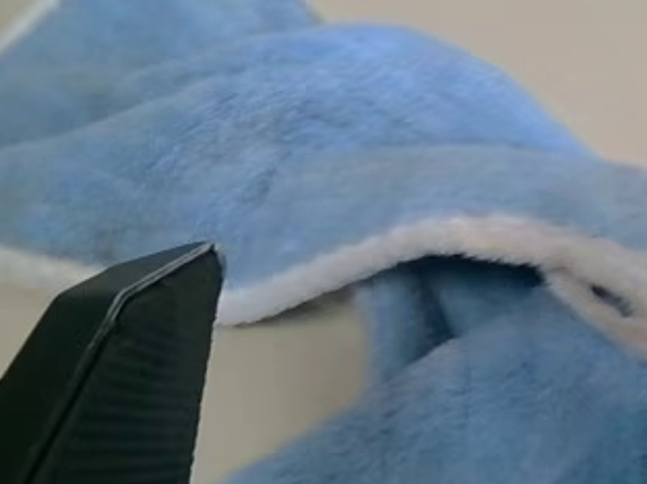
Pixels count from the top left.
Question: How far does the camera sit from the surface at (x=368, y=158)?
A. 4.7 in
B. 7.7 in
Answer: B. 7.7 in

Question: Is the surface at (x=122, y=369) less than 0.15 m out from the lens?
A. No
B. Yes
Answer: B. Yes

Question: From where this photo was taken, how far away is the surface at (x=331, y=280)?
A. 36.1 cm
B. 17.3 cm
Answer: B. 17.3 cm

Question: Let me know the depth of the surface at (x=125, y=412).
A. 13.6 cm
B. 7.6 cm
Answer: B. 7.6 cm

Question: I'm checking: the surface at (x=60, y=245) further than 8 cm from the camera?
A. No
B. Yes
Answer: B. Yes

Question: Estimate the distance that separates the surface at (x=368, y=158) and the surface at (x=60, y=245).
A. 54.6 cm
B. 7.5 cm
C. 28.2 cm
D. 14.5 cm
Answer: B. 7.5 cm

